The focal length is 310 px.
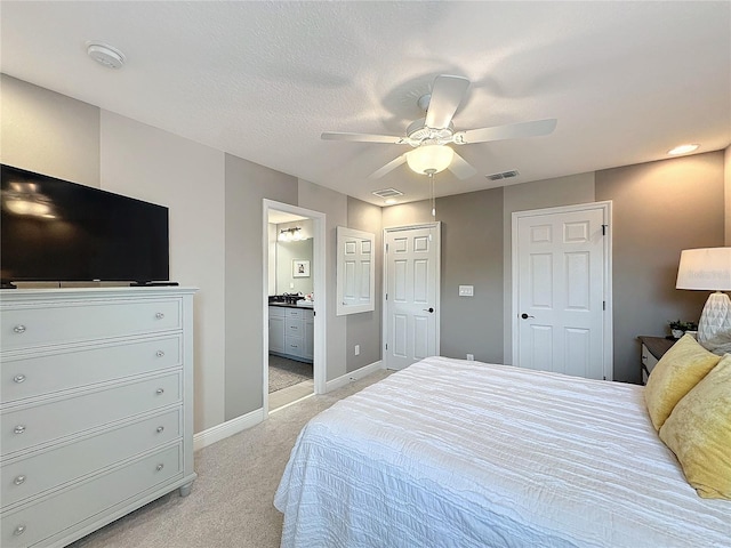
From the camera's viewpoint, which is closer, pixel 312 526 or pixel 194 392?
pixel 312 526

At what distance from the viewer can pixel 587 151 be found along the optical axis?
2715 mm

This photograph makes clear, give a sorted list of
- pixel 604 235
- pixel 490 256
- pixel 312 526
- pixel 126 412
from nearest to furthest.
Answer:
pixel 312 526, pixel 126 412, pixel 604 235, pixel 490 256

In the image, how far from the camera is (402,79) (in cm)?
172

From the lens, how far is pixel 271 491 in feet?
6.67

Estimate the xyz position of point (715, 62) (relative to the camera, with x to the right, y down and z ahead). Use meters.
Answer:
(1.80, -1.09, 1.59)

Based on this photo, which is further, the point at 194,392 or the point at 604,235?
the point at 604,235

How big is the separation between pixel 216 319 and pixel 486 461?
2.34m

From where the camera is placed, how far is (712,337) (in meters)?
2.13

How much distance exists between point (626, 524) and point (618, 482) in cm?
19

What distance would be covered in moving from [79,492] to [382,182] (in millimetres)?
3386

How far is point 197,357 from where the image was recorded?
253 centimetres

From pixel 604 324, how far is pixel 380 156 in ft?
9.34

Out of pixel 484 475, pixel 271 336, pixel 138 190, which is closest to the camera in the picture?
pixel 484 475

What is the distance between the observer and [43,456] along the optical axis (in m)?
1.44

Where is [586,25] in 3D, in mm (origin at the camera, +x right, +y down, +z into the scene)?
(979, -1101, 1368)

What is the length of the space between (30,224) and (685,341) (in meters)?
3.53

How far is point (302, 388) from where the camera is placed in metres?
3.88

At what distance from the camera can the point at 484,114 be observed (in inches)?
81.4

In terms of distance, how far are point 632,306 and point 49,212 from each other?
15.1 feet

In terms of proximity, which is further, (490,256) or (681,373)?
(490,256)

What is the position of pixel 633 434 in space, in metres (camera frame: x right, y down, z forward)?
(1.15, 0.69, 1.32)

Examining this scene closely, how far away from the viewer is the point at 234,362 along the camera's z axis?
2820 mm
